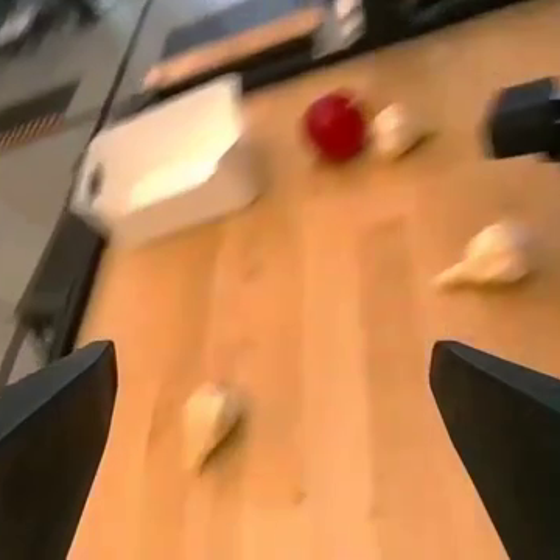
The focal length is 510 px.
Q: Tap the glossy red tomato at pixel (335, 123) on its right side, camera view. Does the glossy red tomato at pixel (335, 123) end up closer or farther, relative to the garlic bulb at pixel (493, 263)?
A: farther
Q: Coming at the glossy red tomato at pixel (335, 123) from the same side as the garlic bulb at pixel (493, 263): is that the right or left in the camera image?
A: right
